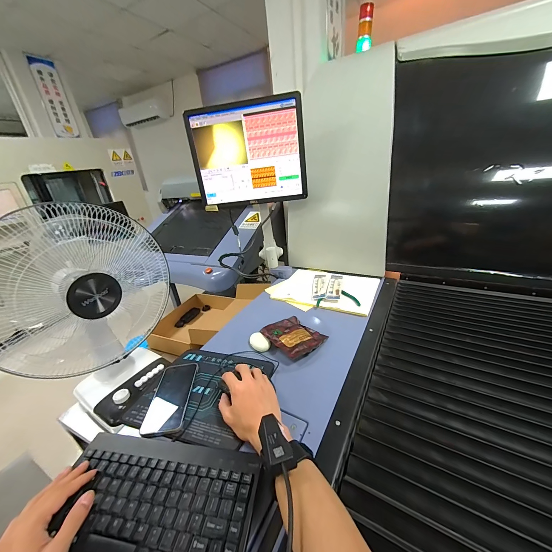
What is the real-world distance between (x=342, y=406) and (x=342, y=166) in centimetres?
75.3

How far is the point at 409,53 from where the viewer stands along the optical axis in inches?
35.29

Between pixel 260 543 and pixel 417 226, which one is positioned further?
pixel 417 226

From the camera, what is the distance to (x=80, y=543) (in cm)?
30.6

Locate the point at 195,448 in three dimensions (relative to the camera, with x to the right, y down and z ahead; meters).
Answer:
(-0.124, 0.266, 0.386)

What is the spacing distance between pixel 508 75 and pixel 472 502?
1500 millimetres

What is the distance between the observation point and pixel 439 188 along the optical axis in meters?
1.430

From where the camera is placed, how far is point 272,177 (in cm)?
84.5

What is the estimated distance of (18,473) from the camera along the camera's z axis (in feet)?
2.171

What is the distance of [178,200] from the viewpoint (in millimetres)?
2366

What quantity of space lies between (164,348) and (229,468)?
0.927 metres

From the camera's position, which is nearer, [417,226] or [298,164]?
[298,164]

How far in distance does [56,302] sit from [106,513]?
2.293 ft

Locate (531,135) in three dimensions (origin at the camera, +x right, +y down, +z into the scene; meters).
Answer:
(1.095, -0.604, 1.069)

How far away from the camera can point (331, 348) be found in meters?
0.606

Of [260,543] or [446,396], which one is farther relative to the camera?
[446,396]

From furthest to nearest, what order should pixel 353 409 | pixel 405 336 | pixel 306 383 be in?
pixel 405 336
pixel 306 383
pixel 353 409

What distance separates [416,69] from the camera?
32.76 inches

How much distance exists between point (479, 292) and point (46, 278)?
132.7 cm

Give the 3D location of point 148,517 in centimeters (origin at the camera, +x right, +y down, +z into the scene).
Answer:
(-16.4, 30.9, 32.0)

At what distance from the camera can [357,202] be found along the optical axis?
2.881ft

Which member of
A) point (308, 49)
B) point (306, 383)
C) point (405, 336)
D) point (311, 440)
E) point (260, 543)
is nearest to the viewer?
point (260, 543)

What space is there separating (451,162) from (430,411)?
1.389 metres
